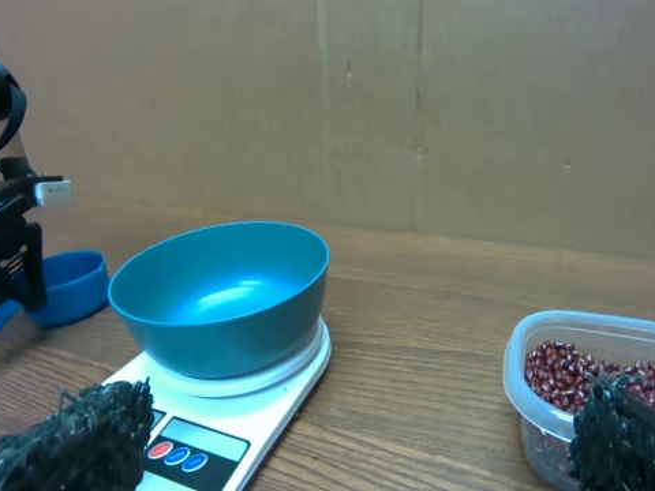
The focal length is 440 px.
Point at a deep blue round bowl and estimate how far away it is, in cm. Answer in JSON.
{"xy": [217, 293], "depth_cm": 42.1}
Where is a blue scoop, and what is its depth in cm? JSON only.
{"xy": [75, 270], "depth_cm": 48.6}
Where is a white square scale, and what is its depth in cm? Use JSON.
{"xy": [220, 418], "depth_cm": 31.2}
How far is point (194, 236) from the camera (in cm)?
41.1
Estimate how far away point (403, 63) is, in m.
0.580
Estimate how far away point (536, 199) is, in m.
0.585
